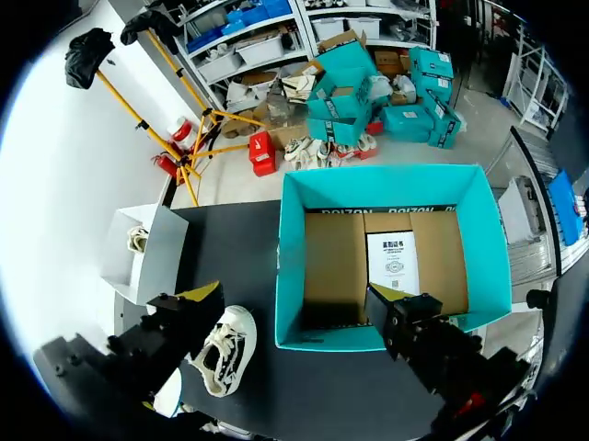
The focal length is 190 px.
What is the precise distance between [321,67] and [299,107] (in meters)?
0.437

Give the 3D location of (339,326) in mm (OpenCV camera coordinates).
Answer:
(89, 222, 347)

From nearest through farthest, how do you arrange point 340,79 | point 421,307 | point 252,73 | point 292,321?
point 421,307
point 292,321
point 340,79
point 252,73

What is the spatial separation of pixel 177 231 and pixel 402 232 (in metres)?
0.616

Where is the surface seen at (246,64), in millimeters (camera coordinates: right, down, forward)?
(-489, -1523, 1419)

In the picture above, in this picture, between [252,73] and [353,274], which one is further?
[252,73]

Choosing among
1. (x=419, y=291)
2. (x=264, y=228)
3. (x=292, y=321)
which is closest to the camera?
(x=292, y=321)

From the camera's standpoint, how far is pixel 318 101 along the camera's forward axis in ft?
3.518

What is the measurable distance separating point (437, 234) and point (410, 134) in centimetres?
126.5

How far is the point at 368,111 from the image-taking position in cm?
121.6

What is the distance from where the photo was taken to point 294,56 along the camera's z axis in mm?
1327

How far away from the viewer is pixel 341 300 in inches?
14.47

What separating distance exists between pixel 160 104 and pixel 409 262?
2379 mm

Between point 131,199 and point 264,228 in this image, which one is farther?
point 131,199

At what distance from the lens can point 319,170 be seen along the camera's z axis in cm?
32.4

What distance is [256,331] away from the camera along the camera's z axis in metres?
0.379

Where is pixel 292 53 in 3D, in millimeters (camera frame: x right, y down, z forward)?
(-32, -1520, 1300)

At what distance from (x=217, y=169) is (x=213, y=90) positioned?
0.994m

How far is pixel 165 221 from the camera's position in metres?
0.470

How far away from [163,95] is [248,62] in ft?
3.060

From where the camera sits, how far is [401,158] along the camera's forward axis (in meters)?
1.290

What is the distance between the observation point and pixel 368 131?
1336 mm
